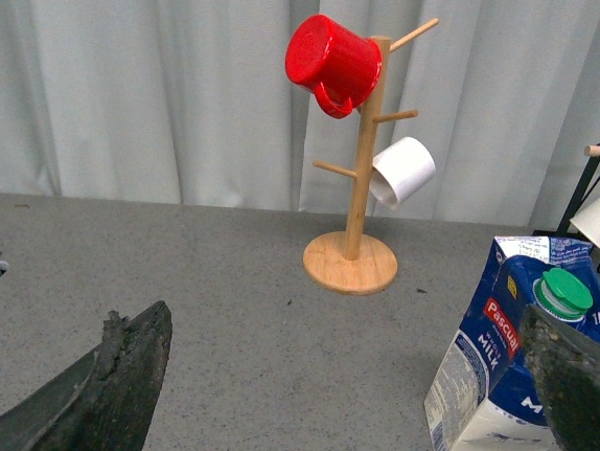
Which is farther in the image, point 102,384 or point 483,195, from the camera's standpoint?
point 483,195

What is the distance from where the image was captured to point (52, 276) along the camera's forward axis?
20.80 inches

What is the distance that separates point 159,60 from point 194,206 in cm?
22.6

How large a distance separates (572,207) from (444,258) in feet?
0.596

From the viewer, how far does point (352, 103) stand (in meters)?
0.418

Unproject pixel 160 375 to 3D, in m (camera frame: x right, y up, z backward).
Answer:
(-0.031, -0.033, -0.091)

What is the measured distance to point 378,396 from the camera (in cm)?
40.3

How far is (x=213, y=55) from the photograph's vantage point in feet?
1.920

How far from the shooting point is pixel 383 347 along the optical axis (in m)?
0.455

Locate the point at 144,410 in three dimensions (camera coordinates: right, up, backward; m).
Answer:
(-0.032, -0.038, -0.085)

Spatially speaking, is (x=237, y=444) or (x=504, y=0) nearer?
(x=237, y=444)

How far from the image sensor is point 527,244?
0.904 feet

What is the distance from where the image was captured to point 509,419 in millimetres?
273

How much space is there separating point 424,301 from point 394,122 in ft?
0.850

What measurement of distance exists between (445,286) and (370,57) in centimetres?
31.1

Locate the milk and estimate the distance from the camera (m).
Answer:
(513, 376), 0.260 m

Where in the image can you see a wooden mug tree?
[355, 193]

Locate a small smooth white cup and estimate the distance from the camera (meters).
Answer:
(404, 172), 0.497 meters

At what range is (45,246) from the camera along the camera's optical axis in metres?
0.581

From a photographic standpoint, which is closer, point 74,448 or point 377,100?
point 74,448

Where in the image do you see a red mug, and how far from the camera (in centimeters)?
(330,51), 37.5 centimeters
